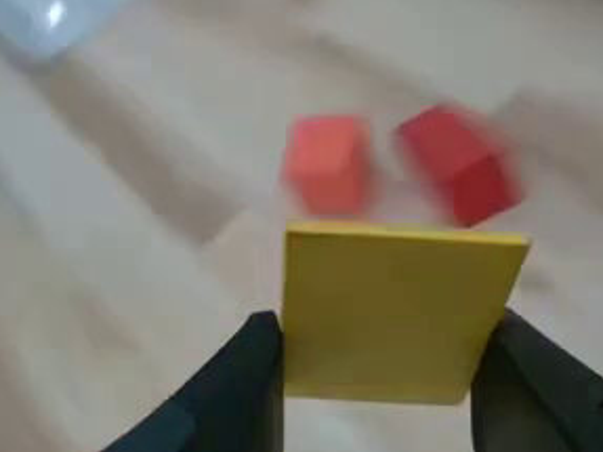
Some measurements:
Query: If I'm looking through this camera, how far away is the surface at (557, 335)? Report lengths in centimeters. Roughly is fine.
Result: I'd estimate 24 cm.
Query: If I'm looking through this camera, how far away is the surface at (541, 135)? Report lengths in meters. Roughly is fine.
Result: Close to 0.29 m.
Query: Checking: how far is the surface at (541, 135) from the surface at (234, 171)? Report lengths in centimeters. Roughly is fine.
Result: I get 14 cm.
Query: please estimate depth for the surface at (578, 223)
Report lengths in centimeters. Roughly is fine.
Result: 26 cm, roughly.
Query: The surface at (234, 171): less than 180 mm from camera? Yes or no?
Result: no
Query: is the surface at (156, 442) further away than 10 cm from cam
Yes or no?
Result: no
